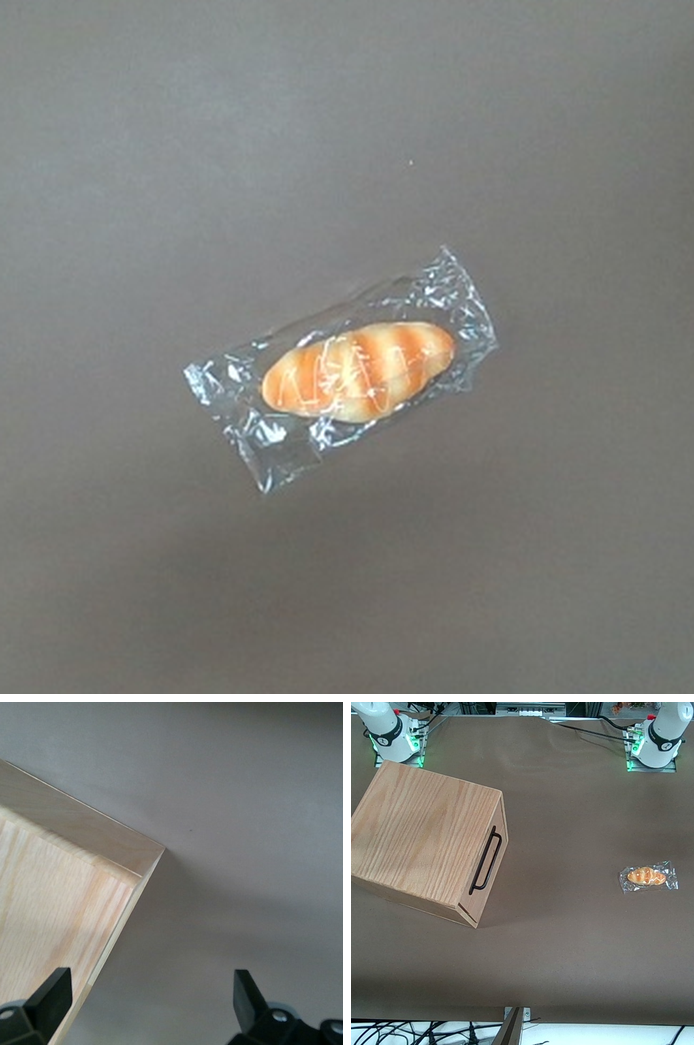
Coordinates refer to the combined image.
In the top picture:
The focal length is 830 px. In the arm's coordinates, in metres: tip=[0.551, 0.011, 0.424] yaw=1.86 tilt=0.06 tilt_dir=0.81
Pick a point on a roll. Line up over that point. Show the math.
Roll: pixel (351, 372)
Spot straight below the gripper: (212, 367)
Gap right in the picture ≈ 0.093 m
Gap up in the picture ≈ -0.002 m
Picture right, in the arm's axes = (cos(yaw), sin(yaw)) = (cos(1.86), sin(1.86)) = (-0.285, 0.958)
Picture up, in the arm's axes = (-sin(yaw), cos(yaw)) = (-0.958, -0.285)
Move = gap right × picture right + gap up × picture up = 0.093 × (-0.285, 0.958) + (-0.002) × (-0.958, -0.285) = (-0.025, 0.090) m
Target = tip + move = (0.551, 0.011) + (-0.025, 0.090) = (0.526, 0.101) m
Length of the move = √((-0.025)² + 0.090²) = 0.093 m
Lined up already (within 0.02 m)? 0.093 ≥ 0.02, so no
